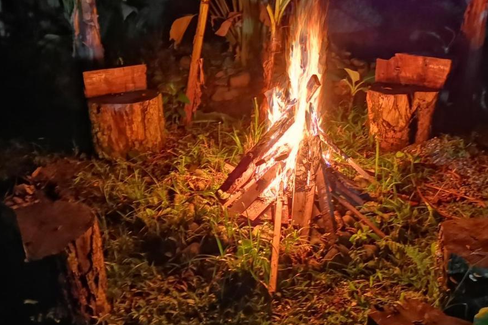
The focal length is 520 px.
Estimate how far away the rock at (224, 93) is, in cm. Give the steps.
Opposite edges: (212, 94), (240, 94)
Physical size ≈ 24.5 cm
Apparent size = 240 - 212 = 28 px
Depth = focal length × physical size / apparent size = 520 × 24.5 / 28 = 455.0 cm
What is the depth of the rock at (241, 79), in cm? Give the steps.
Opposite edges: (229, 80), (250, 80)
Physical size ≈ 18.5 cm
Apparent size = 250 - 229 = 21 px
Depth = focal length × physical size / apparent size = 520 × 18.5 / 21 = 458.1 cm
